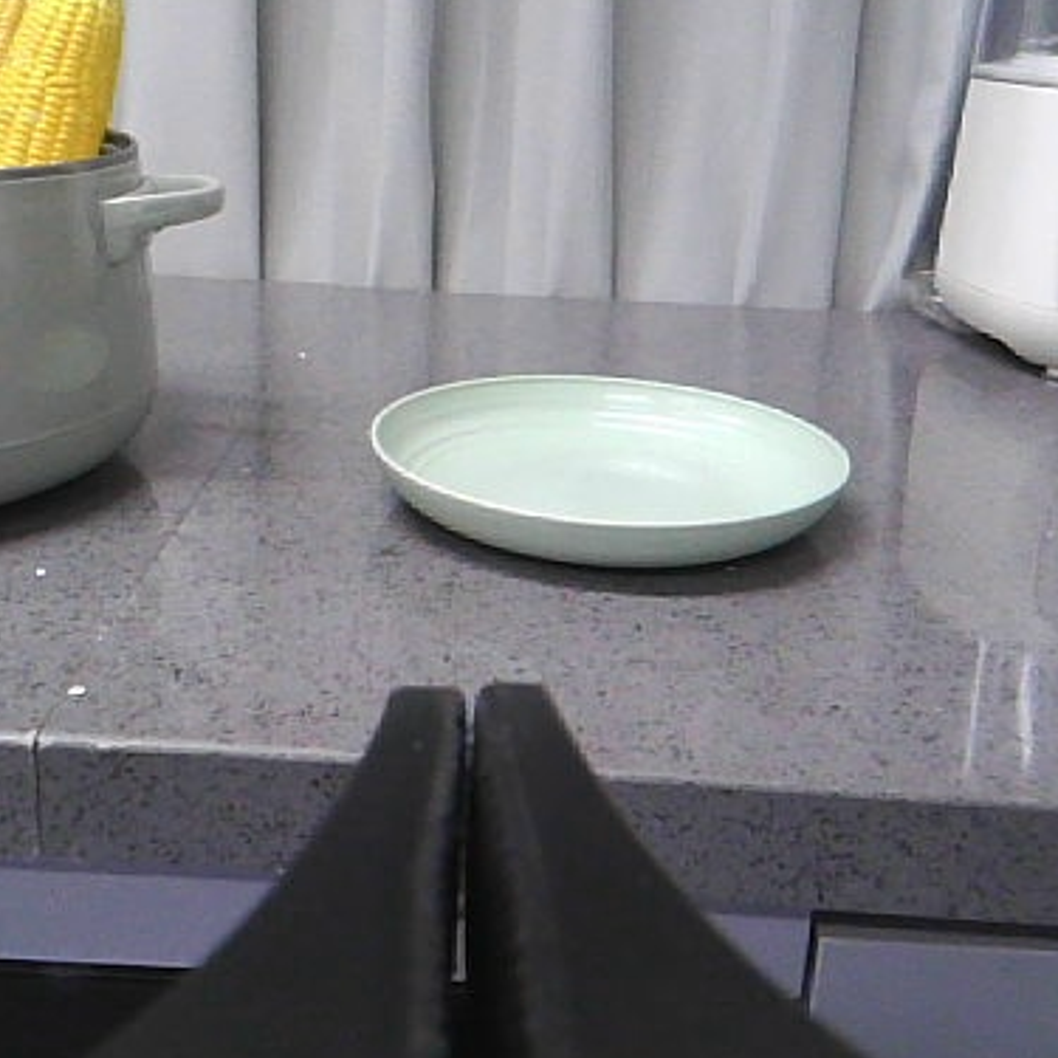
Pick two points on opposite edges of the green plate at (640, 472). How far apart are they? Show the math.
True size ≈ 18.0 cm
Opposite edges: (385, 472), (850, 472)
Apparent size = 850 - 385 = 465 px
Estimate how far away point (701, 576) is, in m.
0.508
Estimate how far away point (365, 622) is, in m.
0.462
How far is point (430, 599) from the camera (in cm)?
48.0
